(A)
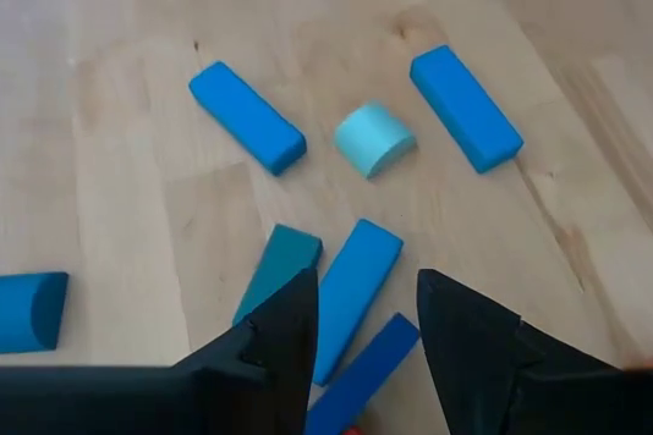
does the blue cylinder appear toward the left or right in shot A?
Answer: left
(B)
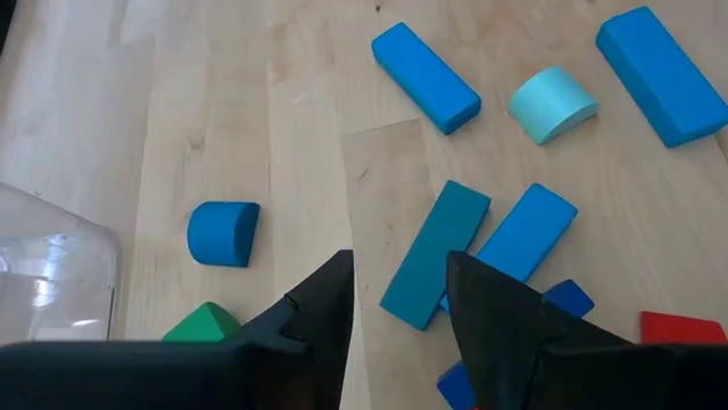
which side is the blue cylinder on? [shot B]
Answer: left
